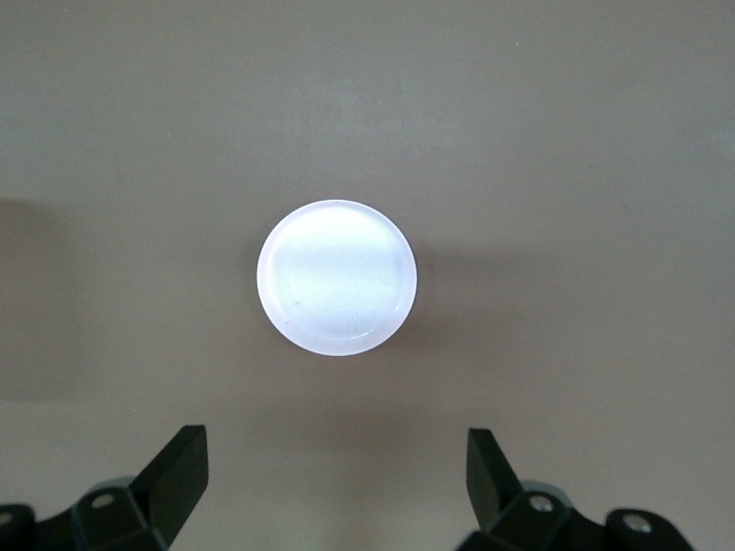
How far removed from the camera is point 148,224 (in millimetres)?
523

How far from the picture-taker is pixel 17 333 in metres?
0.549

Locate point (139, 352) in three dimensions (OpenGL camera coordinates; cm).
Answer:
(-28.9, -9.5, -55.4)

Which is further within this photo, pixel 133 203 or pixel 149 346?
pixel 149 346

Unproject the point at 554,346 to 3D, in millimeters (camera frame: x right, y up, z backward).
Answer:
(227, -85, -546)

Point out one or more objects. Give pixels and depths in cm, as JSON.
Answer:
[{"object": "white plate", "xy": [337, 278], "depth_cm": 52.9}]

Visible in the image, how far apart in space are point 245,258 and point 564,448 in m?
0.470

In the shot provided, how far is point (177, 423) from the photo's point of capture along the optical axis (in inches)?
22.50

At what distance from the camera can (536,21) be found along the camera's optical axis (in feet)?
1.563

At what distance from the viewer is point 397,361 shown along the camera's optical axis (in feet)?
1.813

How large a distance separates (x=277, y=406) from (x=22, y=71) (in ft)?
1.586

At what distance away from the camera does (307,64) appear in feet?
1.598

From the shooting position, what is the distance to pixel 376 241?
1.691 feet

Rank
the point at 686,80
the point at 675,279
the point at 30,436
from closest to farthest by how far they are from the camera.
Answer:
the point at 686,80, the point at 675,279, the point at 30,436

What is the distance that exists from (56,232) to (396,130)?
42.0 cm

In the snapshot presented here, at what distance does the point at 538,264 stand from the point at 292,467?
40.6 cm

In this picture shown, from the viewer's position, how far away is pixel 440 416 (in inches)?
22.25

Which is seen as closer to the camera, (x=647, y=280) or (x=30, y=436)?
(x=647, y=280)
